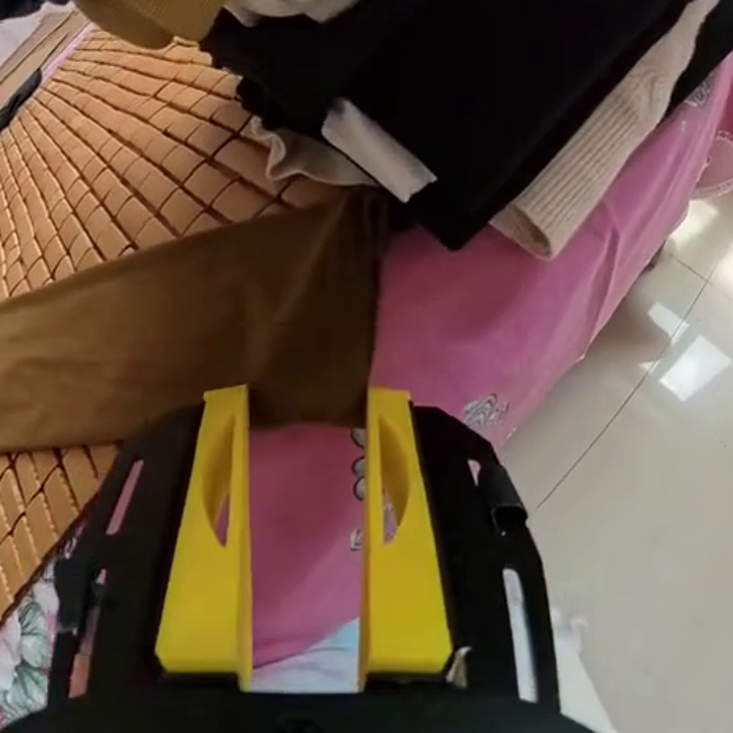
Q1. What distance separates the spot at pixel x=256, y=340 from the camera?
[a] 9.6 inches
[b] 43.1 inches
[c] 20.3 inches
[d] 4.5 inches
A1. [a]

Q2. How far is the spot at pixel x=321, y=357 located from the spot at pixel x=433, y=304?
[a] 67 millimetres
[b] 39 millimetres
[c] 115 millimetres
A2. [a]

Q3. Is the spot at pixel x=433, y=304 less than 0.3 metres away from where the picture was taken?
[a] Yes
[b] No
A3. [a]

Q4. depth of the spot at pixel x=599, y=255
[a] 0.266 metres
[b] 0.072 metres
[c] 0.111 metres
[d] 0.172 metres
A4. [a]

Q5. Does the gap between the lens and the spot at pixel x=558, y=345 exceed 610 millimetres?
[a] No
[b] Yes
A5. [a]

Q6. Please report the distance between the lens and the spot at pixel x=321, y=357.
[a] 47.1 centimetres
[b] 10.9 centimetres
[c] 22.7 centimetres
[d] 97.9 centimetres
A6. [c]

